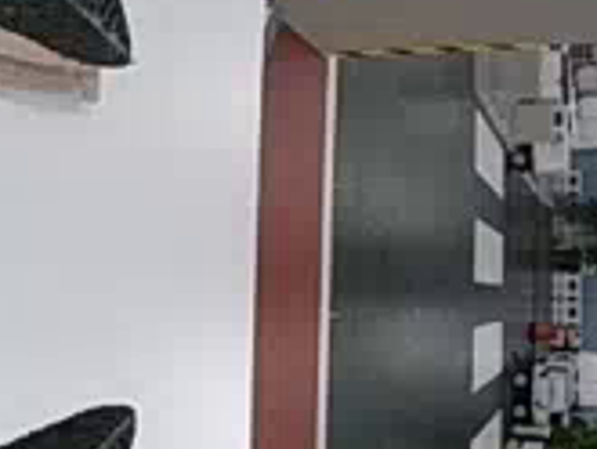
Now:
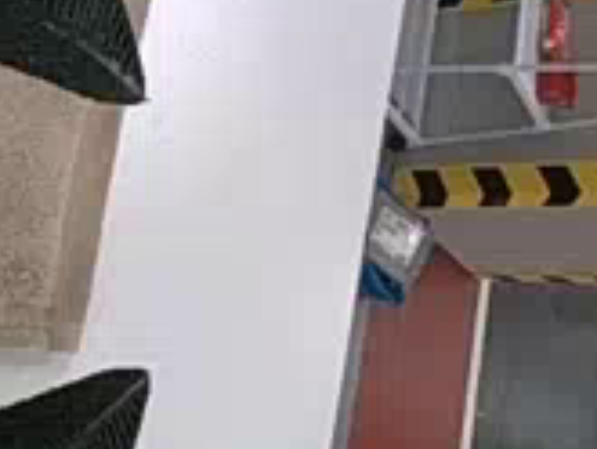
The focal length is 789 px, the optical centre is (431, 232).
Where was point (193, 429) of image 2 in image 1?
[168, 133]
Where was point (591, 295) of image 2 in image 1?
[434, 66]
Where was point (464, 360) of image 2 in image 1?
[319, 136]
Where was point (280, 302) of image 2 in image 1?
[211, 41]
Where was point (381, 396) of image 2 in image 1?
hidden
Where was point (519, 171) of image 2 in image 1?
out of view
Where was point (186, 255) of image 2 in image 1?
[145, 1]
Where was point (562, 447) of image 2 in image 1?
[415, 213]
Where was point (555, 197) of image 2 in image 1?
out of view
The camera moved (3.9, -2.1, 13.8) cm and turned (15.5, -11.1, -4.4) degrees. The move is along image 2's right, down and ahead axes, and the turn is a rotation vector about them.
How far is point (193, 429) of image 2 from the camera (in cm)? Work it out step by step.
In image 1: (168, 133)
Lens distortion: small
Corrected for the turn = (168, 133) rotated by (-15.5, 11.1, 4.4) degrees = (330, 334)
Disparity in x = 330 − 193 = 137 px
Pixels from centre = 330 − 431 = -101 px
Depth = (focal length × move right − pixels from centre × move ahead) / disparity = (789 × 3.9 − (-101) × 13.8) / 137 = (3077.1 − (-1393.8)) / 137 = 4470.9 / 137 = 32.6 cm
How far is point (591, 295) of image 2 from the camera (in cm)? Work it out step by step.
In image 1: (434, 66)
Lens distortion: small
Corrected for the turn = (434, 66) rotated by (-15.5, 11.1, 4.4) degrees = (593, 288)
Disparity in y = 288 − 295 = -7 px, too small to triangulate
Estimated depth ≈ 502.4 cm
